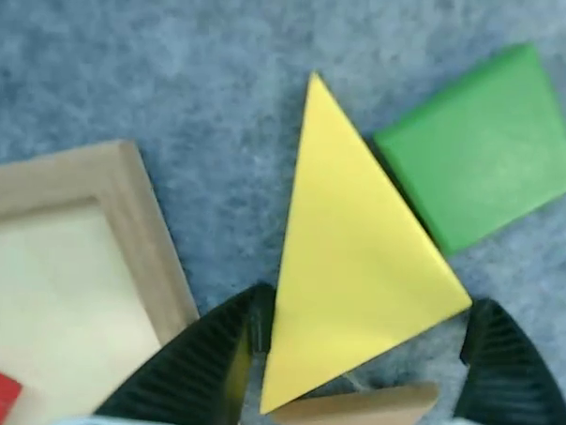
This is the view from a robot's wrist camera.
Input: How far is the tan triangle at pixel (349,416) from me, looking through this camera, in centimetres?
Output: The tan triangle at pixel (349,416) sits about 11.9 centimetres away.
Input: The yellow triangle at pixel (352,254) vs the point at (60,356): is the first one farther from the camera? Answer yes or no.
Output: No.
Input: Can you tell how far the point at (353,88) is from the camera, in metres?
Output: The depth is 0.095 metres.
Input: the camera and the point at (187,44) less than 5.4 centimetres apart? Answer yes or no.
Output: No.
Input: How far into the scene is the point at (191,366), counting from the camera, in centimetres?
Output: It's about 8.9 centimetres away.
